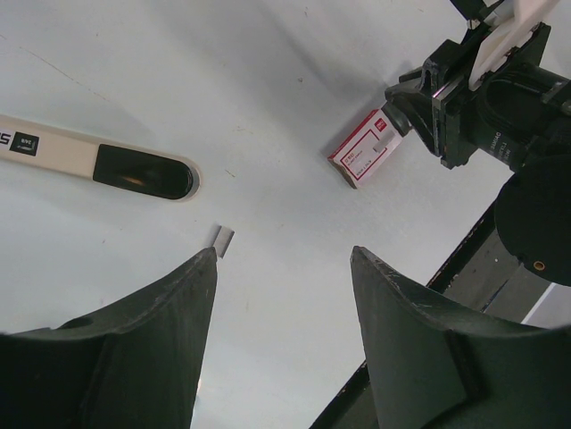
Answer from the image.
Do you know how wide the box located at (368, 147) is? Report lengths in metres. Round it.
0.04 metres or so.
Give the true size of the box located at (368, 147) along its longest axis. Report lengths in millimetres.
Estimated 67 millimetres.
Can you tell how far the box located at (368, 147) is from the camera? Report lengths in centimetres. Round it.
32 centimetres from the camera.
